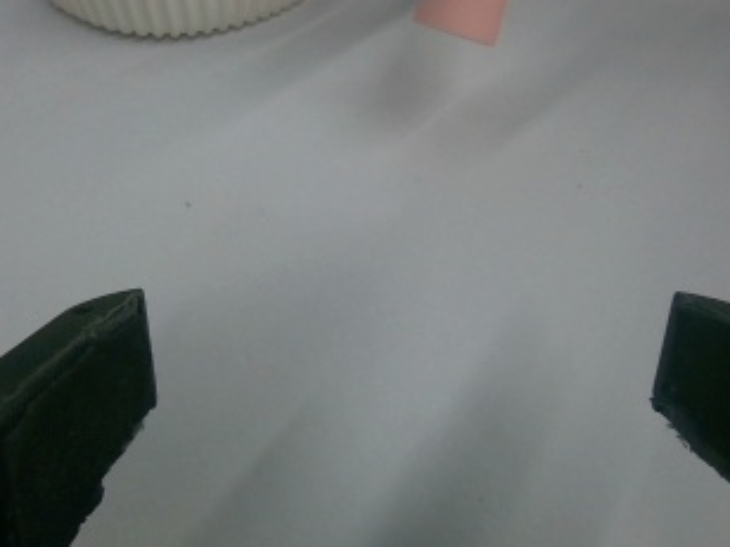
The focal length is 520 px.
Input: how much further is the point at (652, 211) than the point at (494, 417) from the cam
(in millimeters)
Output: Estimated 57 mm.
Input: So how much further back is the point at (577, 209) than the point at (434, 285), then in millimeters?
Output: It's 28 mm farther away.
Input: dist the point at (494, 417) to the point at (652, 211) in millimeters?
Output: It comes to 114 mm.
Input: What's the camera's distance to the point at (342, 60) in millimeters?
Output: About 240 mm from the camera.
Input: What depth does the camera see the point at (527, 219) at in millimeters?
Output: Roughly 190 mm from the viewpoint.
